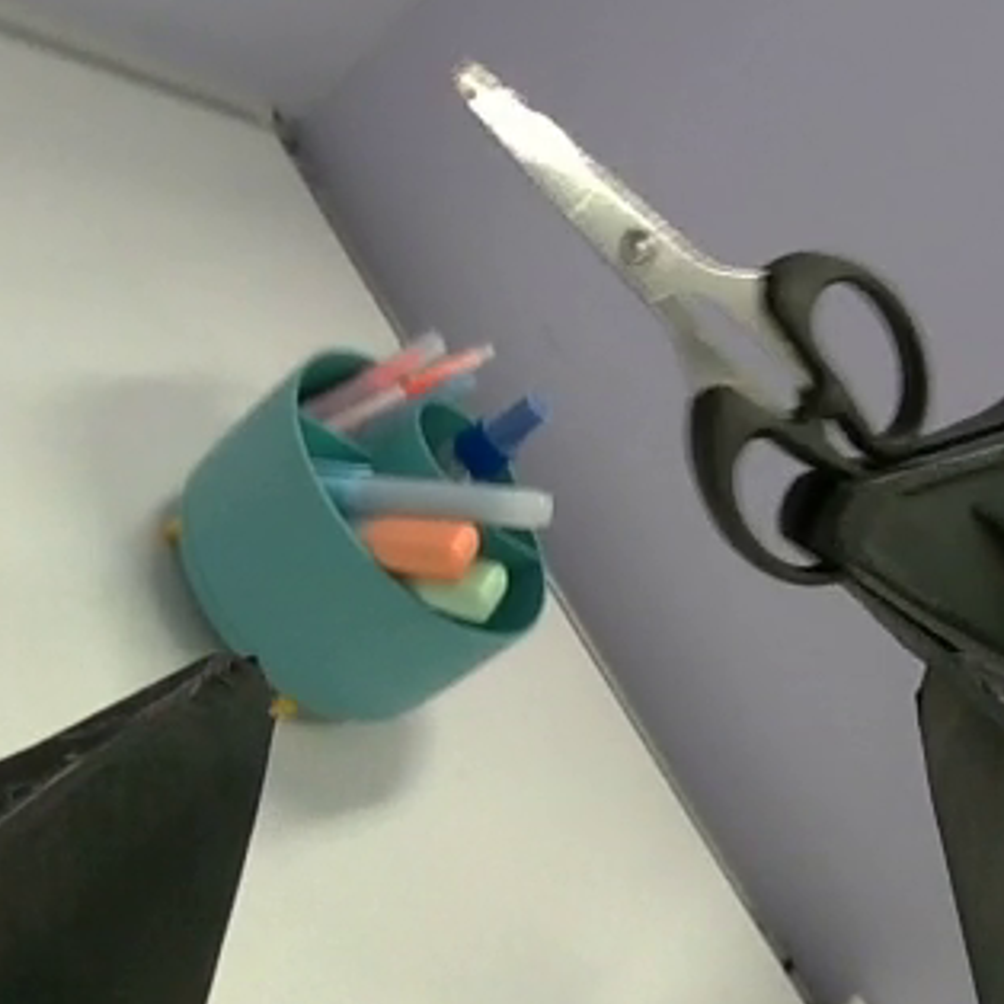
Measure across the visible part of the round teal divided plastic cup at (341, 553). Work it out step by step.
Real span ≈ 13.4 cm
Endpoints: (232, 430), (453, 679)
Span in the image = √((453 - 232)² + (679 - 430)²) = 333 px
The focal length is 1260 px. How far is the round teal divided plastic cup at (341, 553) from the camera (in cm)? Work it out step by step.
Depth = focal length × real span / span in the image = 1260 × 13.4 / 333 = 50.7 cm
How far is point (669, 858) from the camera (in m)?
0.729
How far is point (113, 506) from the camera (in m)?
0.515
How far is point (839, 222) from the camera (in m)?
0.784
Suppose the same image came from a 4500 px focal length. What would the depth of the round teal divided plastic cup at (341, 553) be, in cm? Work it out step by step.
Depth = focal length × real span / span in the image = 4500 × 13.4 / 333 = 181.1 cm
